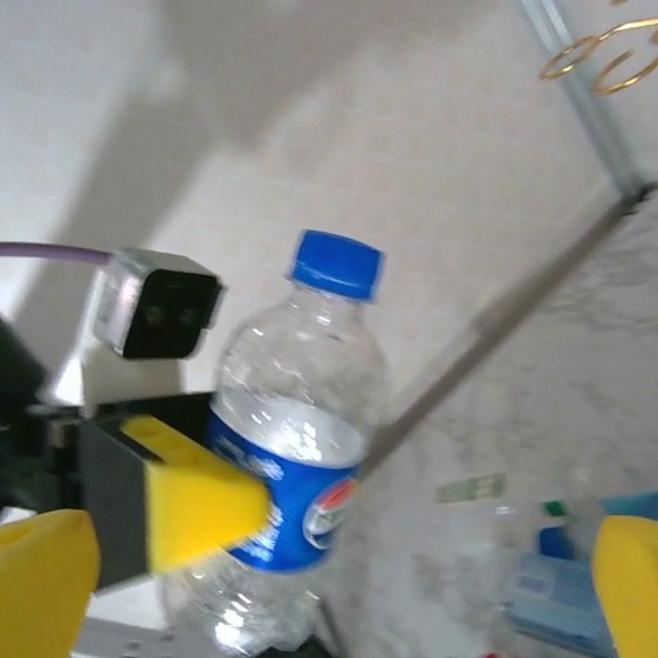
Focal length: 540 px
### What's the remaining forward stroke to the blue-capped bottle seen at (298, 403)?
79 mm

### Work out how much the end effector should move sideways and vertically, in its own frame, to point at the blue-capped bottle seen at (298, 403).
16 mm to the left and 21 mm down

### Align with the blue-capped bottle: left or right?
left

